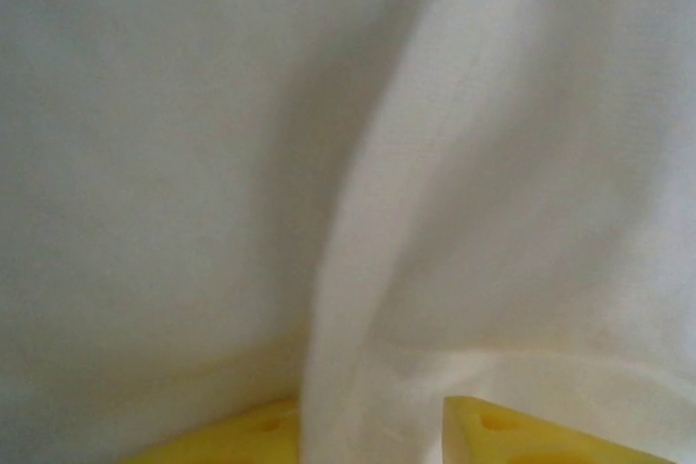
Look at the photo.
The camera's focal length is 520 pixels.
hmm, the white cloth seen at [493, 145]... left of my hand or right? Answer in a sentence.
To line up with the white cloth seen at [493, 145], the gripper must shift right.
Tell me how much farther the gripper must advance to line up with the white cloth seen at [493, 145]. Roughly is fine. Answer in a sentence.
The approach depth from the fingertips to the white cloth seen at [493, 145] is about 1 inch.
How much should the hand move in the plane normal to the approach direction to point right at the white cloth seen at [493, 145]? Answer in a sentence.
The in-plane displacement from the gripper axis to the white cloth seen at [493, 145] amounts to 2.1 cm to the right and 4.4 cm up.
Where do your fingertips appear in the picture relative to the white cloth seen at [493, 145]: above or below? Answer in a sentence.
In the picture, the fingertips are below the white cloth seen at [493, 145].
